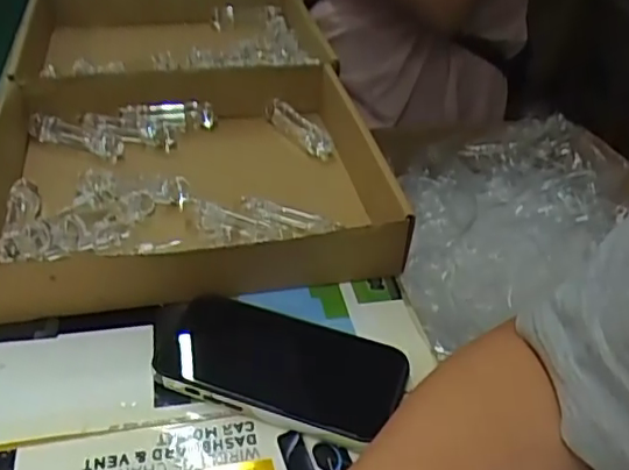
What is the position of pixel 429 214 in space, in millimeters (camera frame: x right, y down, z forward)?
(136, -24, 791)

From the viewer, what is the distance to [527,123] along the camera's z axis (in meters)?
0.812

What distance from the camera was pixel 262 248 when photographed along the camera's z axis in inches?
17.86

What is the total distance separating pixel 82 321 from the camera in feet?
1.484

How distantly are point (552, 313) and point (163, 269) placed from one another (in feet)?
0.802

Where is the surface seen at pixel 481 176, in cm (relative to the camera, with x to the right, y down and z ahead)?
(21.2, -7.5, 84.9)

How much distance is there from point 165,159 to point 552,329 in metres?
0.425

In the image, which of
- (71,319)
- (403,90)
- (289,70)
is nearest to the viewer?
(71,319)

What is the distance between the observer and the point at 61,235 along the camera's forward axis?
1.555ft

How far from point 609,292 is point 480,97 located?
0.697 metres

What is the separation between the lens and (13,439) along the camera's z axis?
1.254 feet

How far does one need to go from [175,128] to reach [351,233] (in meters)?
0.280

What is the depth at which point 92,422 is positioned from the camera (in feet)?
1.290

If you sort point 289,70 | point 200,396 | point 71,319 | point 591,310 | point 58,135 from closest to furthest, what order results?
point 591,310 < point 200,396 < point 71,319 < point 58,135 < point 289,70

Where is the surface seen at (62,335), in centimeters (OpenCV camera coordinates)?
(-16.7, 6.7, 44.3)

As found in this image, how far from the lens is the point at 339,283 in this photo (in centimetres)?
49.3

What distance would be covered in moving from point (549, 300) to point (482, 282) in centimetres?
35.5

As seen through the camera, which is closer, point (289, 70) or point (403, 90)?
point (289, 70)

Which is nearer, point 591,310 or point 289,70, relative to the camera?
point 591,310

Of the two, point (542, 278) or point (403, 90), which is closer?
point (542, 278)

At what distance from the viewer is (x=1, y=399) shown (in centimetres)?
39.8

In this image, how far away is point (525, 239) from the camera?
28.52 inches

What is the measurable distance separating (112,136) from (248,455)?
0.354 metres
